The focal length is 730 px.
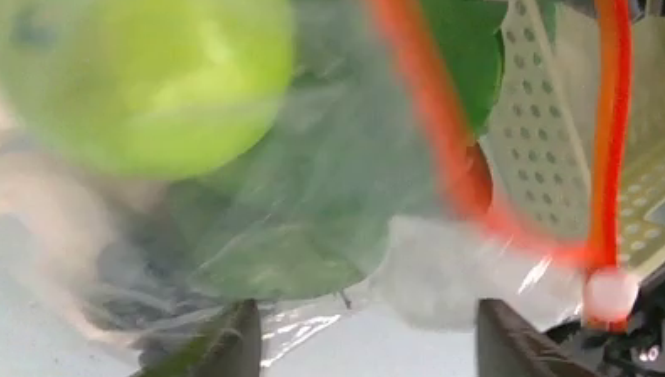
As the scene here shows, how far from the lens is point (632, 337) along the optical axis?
535 millimetres

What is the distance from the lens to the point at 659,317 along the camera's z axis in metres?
0.545

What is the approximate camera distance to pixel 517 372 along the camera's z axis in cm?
10.2

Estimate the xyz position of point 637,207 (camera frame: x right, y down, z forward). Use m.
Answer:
(0.220, 0.014, 0.509)

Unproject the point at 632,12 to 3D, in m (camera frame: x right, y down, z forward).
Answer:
(0.153, -0.089, 0.363)

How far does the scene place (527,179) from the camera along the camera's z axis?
1.406 feet

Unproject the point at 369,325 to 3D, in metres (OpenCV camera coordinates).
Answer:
(0.023, 0.083, 0.434)

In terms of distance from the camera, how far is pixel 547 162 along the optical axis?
0.406 m

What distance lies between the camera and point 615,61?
0.368 meters

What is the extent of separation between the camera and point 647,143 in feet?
1.751

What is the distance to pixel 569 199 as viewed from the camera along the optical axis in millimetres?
409

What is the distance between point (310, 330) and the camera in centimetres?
40.9
